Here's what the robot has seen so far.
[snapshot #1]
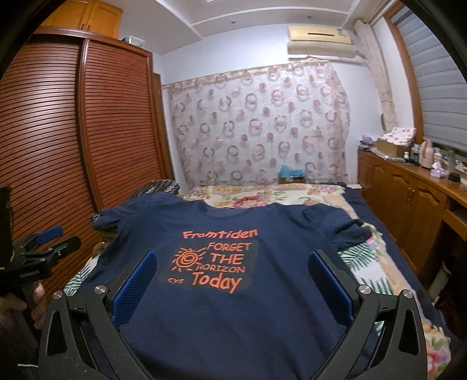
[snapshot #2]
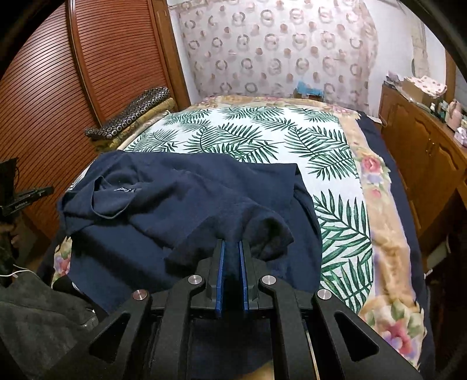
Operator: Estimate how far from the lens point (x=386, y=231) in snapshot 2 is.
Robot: Somewhere near 0.43 metres.
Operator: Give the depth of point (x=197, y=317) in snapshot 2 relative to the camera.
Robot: Estimated at 0.07 metres.
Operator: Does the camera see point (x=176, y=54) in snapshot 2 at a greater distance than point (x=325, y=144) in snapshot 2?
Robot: yes
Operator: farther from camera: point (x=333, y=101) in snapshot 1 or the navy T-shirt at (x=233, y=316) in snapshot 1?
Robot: I'd go with point (x=333, y=101) in snapshot 1.
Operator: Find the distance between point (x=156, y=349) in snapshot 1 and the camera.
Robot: 0.18 metres from the camera.
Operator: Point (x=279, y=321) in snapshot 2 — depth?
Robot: About 0.05 metres from the camera.
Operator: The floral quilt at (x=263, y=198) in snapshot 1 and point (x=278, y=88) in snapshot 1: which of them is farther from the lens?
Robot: Point (x=278, y=88) in snapshot 1, I'd say.
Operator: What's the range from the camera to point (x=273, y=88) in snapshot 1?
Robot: 1.80 metres, roughly.
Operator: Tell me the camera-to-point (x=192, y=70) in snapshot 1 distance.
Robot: It's 1.92 metres away.
